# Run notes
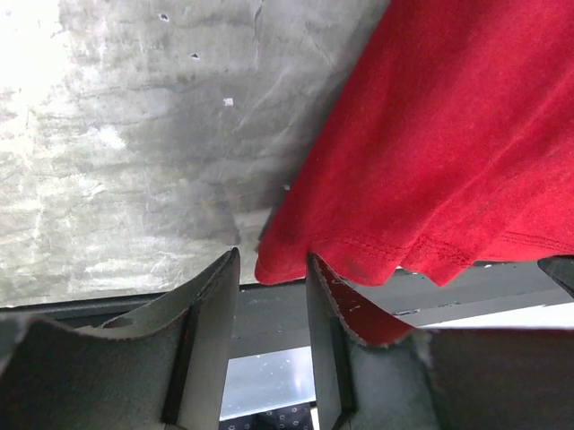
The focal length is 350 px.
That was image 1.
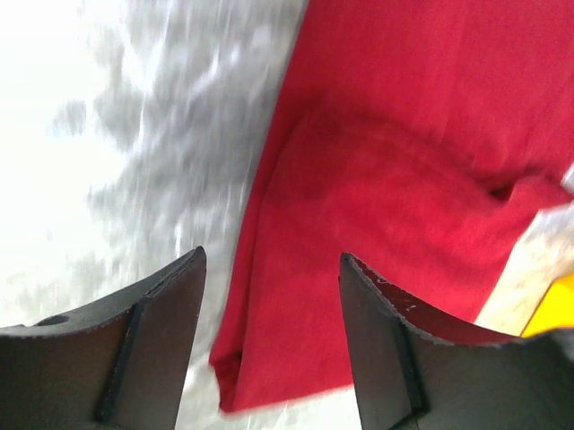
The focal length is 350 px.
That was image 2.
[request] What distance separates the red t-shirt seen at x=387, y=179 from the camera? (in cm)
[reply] 19.9 cm
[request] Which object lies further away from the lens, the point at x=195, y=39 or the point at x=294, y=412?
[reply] the point at x=294, y=412
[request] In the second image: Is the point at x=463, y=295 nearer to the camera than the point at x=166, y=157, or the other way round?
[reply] the point at x=166, y=157
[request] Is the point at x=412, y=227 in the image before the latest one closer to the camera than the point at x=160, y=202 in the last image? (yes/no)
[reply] yes
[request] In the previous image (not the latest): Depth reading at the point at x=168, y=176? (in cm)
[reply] 11.5 cm
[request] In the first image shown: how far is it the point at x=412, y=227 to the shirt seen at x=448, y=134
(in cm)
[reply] 4.5 cm
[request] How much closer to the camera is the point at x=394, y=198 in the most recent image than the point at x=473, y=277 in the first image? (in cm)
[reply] 5.2 cm
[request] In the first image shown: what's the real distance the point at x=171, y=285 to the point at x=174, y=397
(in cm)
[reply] 11.5 cm
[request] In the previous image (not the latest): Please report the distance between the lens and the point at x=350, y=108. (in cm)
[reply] 10.3 cm
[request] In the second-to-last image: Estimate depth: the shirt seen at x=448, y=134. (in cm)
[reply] 11.2 cm
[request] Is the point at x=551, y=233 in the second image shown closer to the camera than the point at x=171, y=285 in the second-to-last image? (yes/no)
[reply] no
